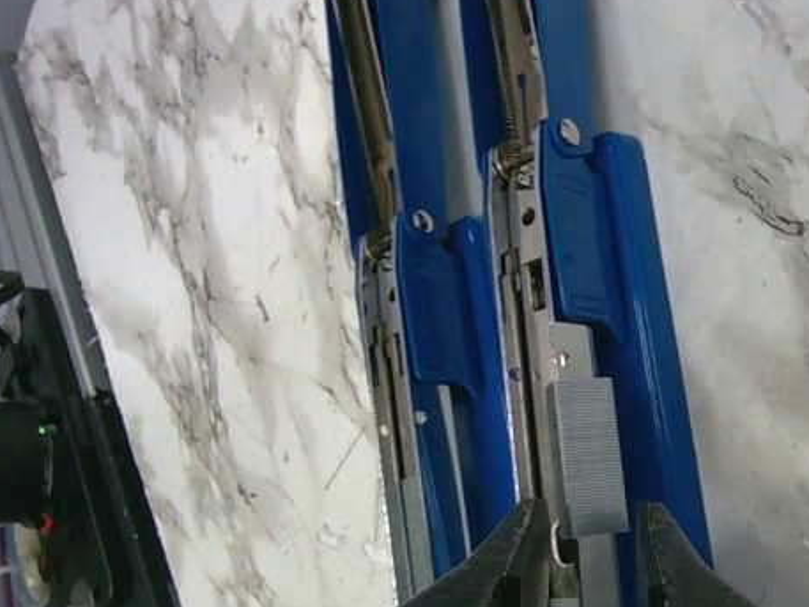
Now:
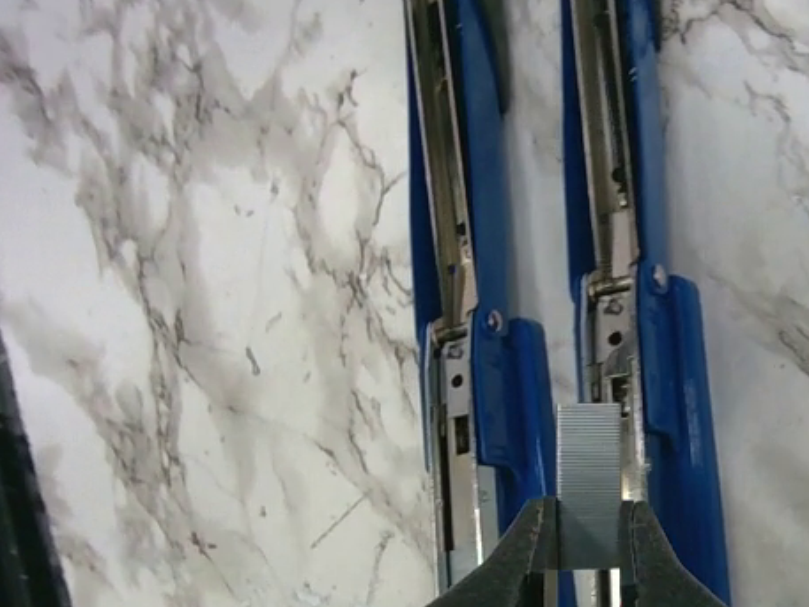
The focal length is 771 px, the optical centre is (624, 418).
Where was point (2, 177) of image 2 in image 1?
[75, 171]
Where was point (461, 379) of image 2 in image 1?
[394, 292]
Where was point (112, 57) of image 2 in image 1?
[131, 31]
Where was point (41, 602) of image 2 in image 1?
[150, 557]
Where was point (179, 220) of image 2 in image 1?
[195, 179]
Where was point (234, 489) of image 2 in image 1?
[263, 437]
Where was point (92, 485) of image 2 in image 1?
[166, 447]
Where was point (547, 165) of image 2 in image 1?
hidden
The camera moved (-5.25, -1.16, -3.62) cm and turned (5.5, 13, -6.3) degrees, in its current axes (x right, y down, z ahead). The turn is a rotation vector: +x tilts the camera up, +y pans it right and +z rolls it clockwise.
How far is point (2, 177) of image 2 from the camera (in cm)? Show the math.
Same point in image 1: (75, 171)
Lens distortion: too large to triangulate
Depth ≈ 37.8 cm
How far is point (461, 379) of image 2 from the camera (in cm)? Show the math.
Same point in image 1: (394, 292)
Lens distortion: small
With the camera's turn undone = (394, 292) rotated by (-5.5, -13, 6.3) degrees = (204, 322)
Parallax in x = 204 − 461 = -257 px
Pixels from centre = 204 − 624 = -420 px
Depth = (focal length × move right − pixels from centre × move ahead) / parallax = (771 × (-5.25) − (-420) × (-3.62)) / (-257) = (-4047.75 − 1520.4) / (-257) = -5568.15 / (-257) = 21.7 cm
